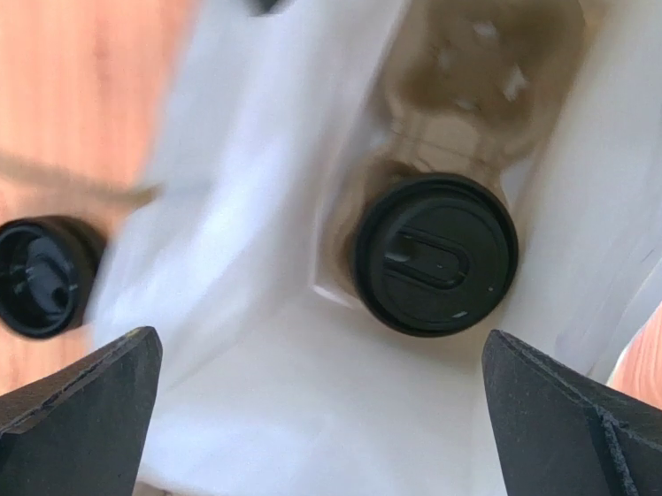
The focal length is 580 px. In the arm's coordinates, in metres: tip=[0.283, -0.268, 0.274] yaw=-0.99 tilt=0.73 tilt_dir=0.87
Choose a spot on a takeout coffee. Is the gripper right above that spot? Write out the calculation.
Takeout coffee: at (434, 255)
Spot straight below the gripper: (396, 262)
Gap right in the picture ≈ 0.019 m
Gap up in the picture ≈ 0.004 m
Picture right, in the arm's axes = (cos(yaw), sin(yaw)) = (cos(-0.99), sin(-0.99)) = (0.549, -0.836)
Picture up, in the arm's axes = (-sin(yaw), cos(yaw)) = (0.836, 0.549)
Move = gap right · picture right + gap up · picture up = 0.019 · (0.549, -0.836) + 0.004 · (0.836, 0.549) = (0.014, -0.014) m
Target = tip + move = (0.283, -0.268) + (0.014, -0.014) = (0.297, -0.282) m
Length of the move = √(0.014² + (-0.014)²) = 0.01980 m
Lined up (within 0.02 m)? 0.01980 < 0.02, so yes
